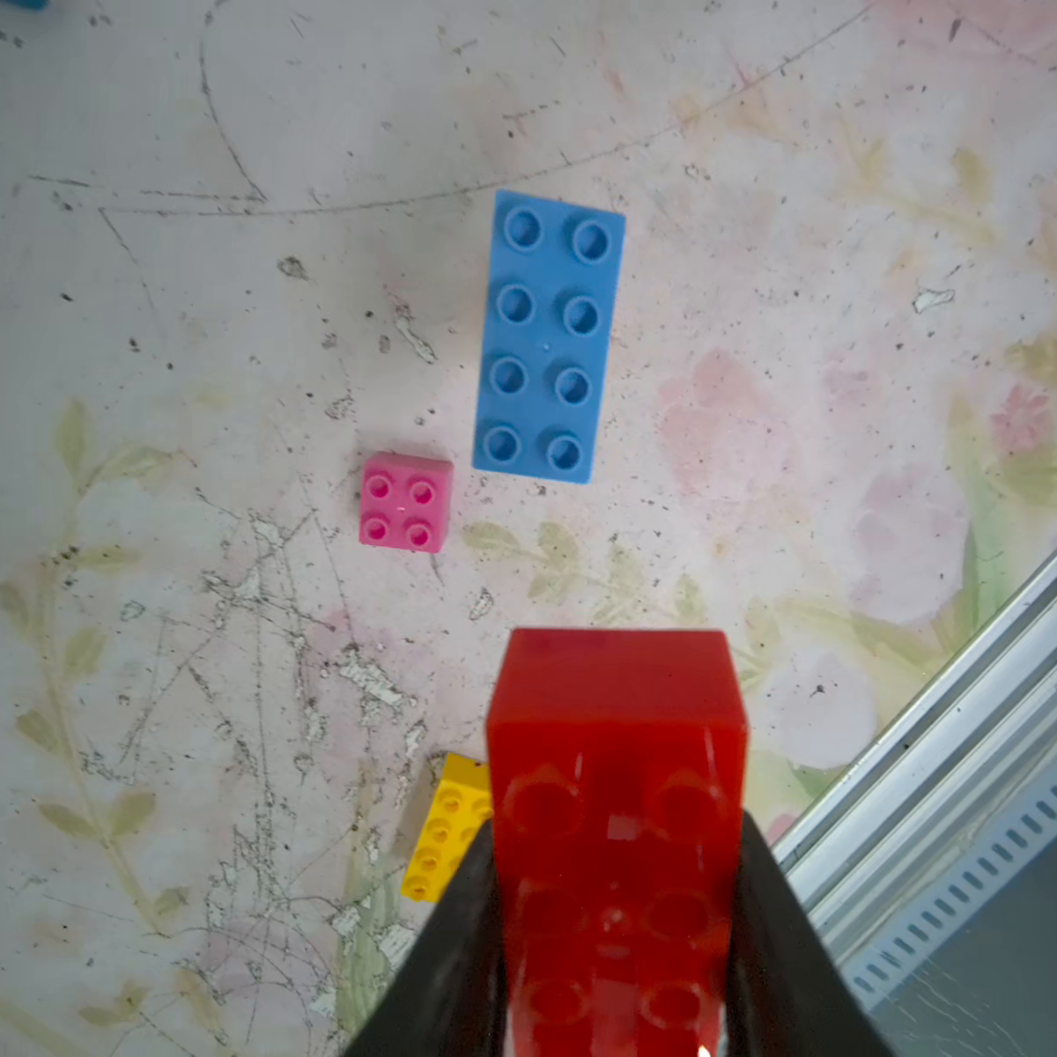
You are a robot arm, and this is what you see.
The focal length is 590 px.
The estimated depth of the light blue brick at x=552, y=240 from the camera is 14 cm.
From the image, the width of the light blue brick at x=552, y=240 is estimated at 3 cm.
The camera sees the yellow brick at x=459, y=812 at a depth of 27 cm.
